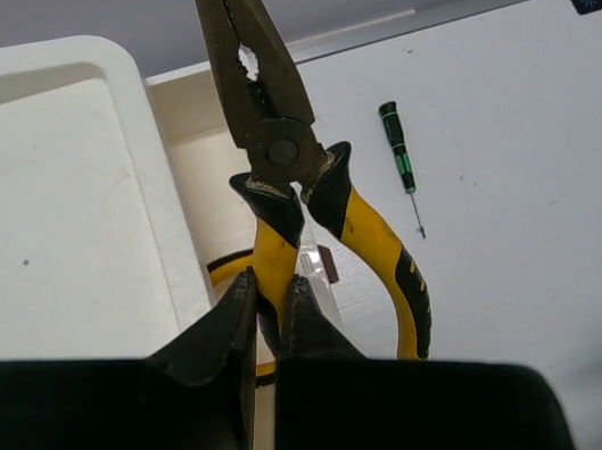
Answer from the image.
farther target (the point at (592, 155), the point at (315, 328)):
the point at (592, 155)
est. distance the point at (349, 49) to the point at (305, 258):
362 mm
point-to-point distance the point at (179, 152)–the point at (82, 317):
134 mm
the point at (179, 152) depth:
291 mm
